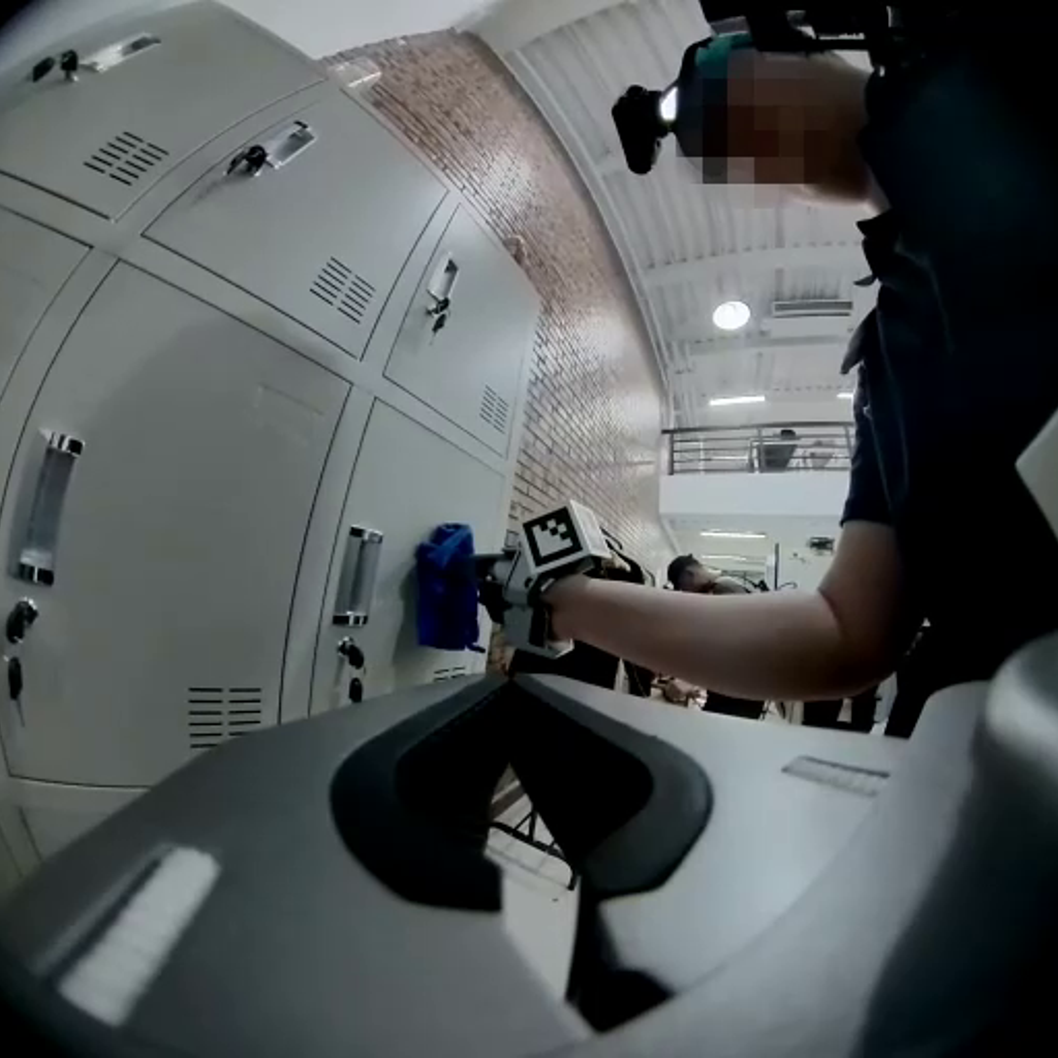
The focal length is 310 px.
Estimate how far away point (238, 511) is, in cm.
21.6
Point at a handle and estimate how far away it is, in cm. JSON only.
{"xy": [356, 577], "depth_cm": 31.3}
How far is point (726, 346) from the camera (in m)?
3.663
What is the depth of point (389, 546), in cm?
34.8
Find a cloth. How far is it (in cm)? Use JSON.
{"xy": [447, 585], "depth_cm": 38.5}
